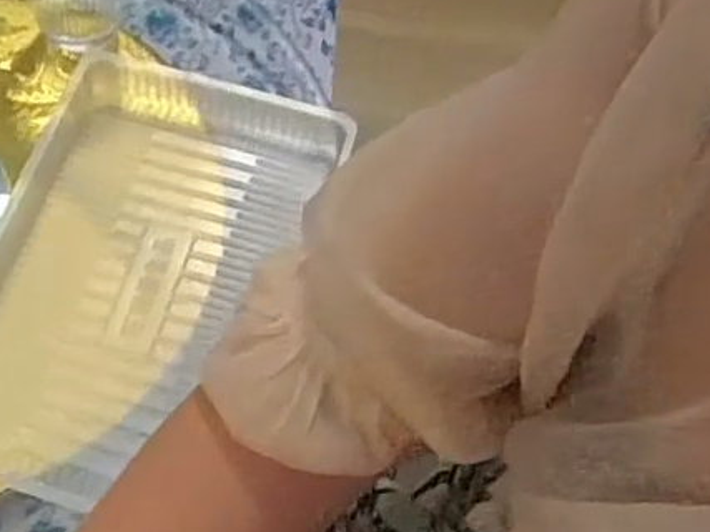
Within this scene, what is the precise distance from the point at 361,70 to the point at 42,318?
1.038 m

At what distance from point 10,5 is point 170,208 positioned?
183mm

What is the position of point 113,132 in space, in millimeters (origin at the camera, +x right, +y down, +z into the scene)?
(-136, -76, 518)

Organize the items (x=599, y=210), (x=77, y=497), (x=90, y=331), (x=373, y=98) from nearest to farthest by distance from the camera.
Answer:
(x=599, y=210)
(x=77, y=497)
(x=90, y=331)
(x=373, y=98)

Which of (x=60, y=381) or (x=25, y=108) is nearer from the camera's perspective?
(x=60, y=381)

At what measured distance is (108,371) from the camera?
0.443 meters

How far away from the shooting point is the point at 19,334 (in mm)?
435

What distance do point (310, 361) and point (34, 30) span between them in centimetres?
34.0

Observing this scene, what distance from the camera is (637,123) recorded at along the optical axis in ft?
0.787

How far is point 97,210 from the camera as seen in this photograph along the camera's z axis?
488 millimetres

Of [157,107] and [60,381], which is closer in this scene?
[60,381]

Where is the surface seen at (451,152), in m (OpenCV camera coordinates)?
(0.030, -0.036, 0.298)

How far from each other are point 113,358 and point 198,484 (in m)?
0.153

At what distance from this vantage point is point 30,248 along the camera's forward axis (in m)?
0.461

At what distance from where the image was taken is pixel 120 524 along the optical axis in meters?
0.319

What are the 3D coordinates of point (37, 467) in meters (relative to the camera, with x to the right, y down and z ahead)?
(-0.145, 0.093, 0.419)

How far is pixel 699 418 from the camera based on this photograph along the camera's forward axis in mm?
245

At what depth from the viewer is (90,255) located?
1.543 ft

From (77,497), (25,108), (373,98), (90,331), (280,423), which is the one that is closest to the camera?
(280,423)

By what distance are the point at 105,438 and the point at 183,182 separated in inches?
5.89

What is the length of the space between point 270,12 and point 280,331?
36.0 centimetres

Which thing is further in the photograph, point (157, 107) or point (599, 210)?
point (157, 107)

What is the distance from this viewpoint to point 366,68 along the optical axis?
1.427m
